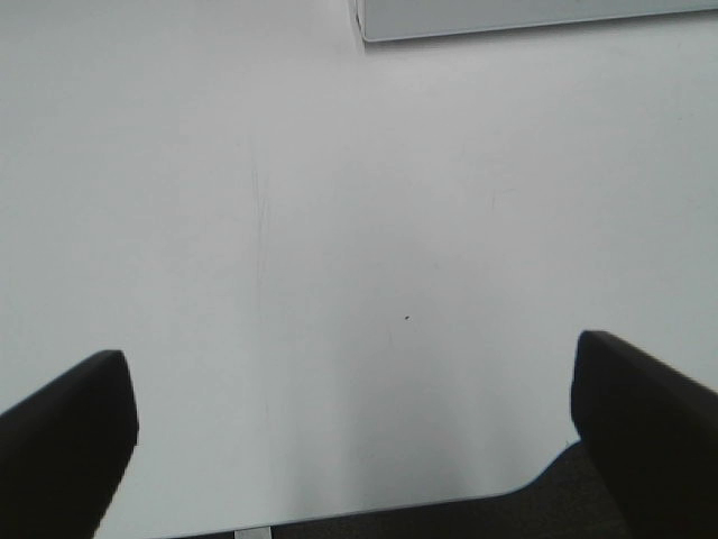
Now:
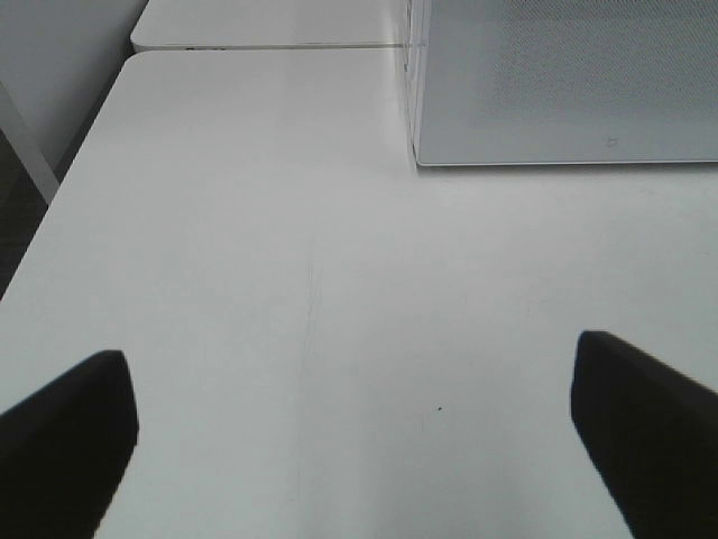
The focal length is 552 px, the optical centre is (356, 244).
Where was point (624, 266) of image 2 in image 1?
[594, 143]
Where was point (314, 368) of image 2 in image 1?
[269, 292]
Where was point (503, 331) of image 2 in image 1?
[468, 230]
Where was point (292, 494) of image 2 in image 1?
[260, 428]
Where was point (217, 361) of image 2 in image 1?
[160, 295]
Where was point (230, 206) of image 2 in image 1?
[151, 110]
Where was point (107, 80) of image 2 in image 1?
out of view
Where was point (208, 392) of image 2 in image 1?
[155, 330]
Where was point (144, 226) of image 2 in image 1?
[52, 144]
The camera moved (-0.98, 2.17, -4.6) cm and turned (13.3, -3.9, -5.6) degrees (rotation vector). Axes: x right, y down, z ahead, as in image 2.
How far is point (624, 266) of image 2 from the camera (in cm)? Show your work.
In image 1: (594, 143)
Lens distortion: small
With the camera's turn undone = (594, 143) rotated by (-13.3, 3.9, 5.6) degrees = (640, 297)
Shift in y = 297 - 266 = 31 px
Pixels from centre = 297 - 244 = 53 px
Depth = (focal length * move down - pixels from centre * move ahead) / shift = (552 * 2.17 - 53 * (-4.6)) / 31 = (1197.84 - (-243.8)) / 31 = 1441.64 / 31 = 46.5 cm
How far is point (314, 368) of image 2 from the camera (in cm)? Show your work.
In image 1: (269, 292)
Lens distortion: small
With the camera's turn undone = (269, 292) rotated by (-13.3, 3.9, 5.6) degrees = (293, 418)
Shift in y = 418 - 368 = 50 px
Pixels from centre = 418 - 244 = 174 px
Depth = (focal length * move down - pixels from centre * move ahead) / shift = (552 * 2.17 - 174 * (-4.6)) / 50 = (1197.84 - (-800.4)) / 50 = 1998.24 / 50 = 40.0 cm
